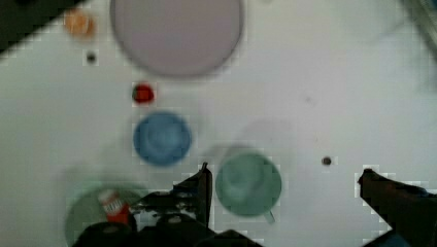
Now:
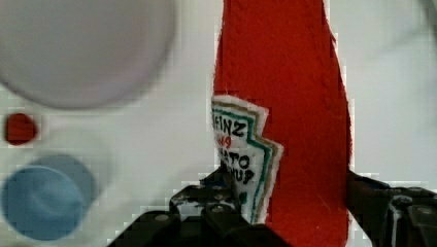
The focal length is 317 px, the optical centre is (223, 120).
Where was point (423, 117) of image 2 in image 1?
[297, 148]
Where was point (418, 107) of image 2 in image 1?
[294, 142]
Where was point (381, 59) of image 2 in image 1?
[272, 109]
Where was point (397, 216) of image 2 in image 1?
on the gripper
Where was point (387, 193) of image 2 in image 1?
on the gripper
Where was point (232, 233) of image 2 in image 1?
on the gripper
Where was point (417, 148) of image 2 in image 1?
[292, 169]
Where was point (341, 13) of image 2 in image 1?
[246, 78]
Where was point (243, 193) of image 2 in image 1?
moved
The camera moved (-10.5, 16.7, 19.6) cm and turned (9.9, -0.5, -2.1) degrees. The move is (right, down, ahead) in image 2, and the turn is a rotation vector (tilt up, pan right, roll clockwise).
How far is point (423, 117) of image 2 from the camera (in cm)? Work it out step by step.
Same point in image 1: (297, 148)
Lens distortion: small
Without the rotation = (297, 148) rotated by (-9.9, 0.5, 2.1) degrees = (300, 208)
Disparity in x = 300 - 423 = -123 px
Pixels from centre = 300 - 223 = 77 px
Depth = (focal length × move right - pixels from centre × move ahead) / disparity = (317 × (-10.5) - 77 × 19.6) / (-123) = (-3328.5 - 1509.2) / (-123) = -4837.7 / (-123) = 39.3 cm
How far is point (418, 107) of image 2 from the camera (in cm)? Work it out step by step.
Same point in image 1: (294, 142)
Lens distortion: small
Without the rotation = (294, 142) rotated by (-9.9, 0.5, 2.1) degrees = (297, 201)
Disparity in x = 297 - 418 = -121 px
Pixels from centre = 297 - 223 = 74 px
Depth = (focal length × move right - pixels from centre × move ahead) / disparity = (317 × (-10.5) - 74 × 19.6) / (-121) = (-3328.5 - 1450.4) / (-121) = -4778.9 / (-121) = 39.5 cm
